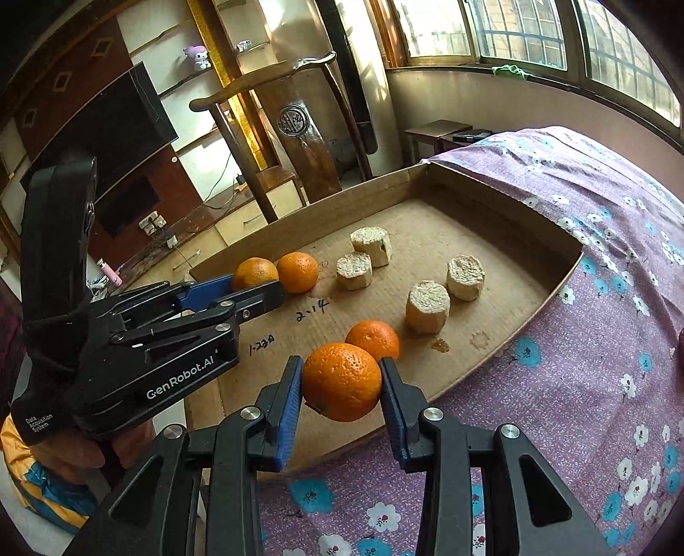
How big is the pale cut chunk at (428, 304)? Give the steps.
Real size ≈ 3.3 cm
Edge pixels: (428, 280), (428, 333)
Size in pixels = 333 − 280 = 53 px
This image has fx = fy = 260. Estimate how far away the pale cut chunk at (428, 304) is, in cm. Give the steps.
Depth = focal length × real size / size in pixels = 260 × 3.3 / 53 = 16.2 cm
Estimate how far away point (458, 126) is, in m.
1.20
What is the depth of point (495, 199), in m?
0.21
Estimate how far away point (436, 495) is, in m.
0.04
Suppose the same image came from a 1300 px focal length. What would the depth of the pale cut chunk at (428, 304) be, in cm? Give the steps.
Depth = focal length × real size / size in pixels = 1300 × 3.3 / 53 = 80.9 cm
